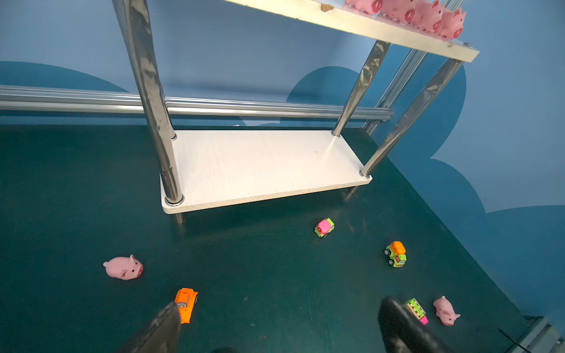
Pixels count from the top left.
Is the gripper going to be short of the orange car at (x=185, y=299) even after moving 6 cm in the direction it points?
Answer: yes
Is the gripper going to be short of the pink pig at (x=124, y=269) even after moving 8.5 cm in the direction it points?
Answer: yes
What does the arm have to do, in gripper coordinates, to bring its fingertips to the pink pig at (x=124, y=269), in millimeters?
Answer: left: 231 mm / down: 139 mm / forward: 164 mm
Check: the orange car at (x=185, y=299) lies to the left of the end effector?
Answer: yes
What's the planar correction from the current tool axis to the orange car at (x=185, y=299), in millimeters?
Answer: left: 134 mm / down: 170 mm
